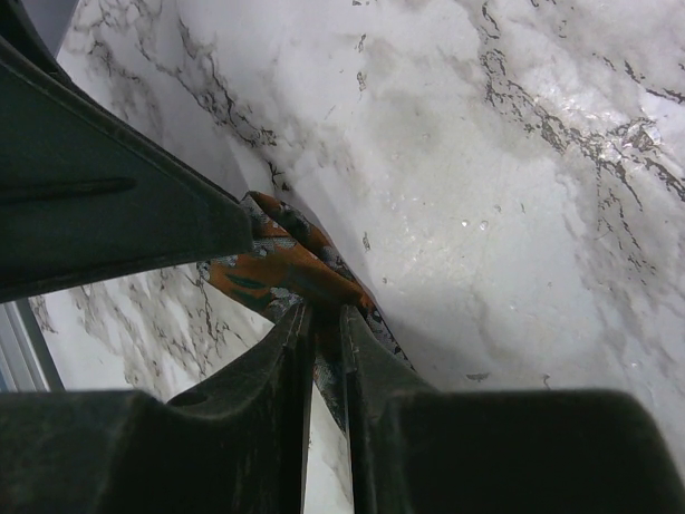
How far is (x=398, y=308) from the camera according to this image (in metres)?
0.145

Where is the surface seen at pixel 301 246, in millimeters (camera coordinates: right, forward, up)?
(-13, 141, 3)

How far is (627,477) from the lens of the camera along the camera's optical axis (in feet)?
0.096

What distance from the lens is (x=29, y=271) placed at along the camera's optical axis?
0.356ft

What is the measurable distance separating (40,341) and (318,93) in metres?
0.273

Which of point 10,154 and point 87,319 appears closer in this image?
point 10,154

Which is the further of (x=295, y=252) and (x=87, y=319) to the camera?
(x=87, y=319)

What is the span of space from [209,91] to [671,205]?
170 millimetres

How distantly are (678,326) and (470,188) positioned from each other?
0.062 m

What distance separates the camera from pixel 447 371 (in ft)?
0.450

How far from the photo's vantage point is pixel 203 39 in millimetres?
187

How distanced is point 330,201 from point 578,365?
9.3cm

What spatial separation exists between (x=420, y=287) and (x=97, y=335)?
0.678ft

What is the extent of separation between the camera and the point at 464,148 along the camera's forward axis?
0.129 metres

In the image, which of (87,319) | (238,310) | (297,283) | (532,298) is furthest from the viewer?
(87,319)

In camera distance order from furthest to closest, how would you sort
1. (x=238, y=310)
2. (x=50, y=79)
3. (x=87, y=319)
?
(x=87, y=319)
(x=238, y=310)
(x=50, y=79)

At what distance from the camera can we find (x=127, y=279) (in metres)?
0.233

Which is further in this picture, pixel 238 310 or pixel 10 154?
pixel 238 310

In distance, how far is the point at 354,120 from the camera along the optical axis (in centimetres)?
14.9

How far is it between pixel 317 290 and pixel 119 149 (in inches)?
2.74

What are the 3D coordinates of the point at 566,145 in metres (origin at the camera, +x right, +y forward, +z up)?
(0.059, 0.114, 0.029)

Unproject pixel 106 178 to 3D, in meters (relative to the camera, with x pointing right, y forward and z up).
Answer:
(-0.060, 0.111, 0.020)

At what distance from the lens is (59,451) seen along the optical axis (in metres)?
0.031
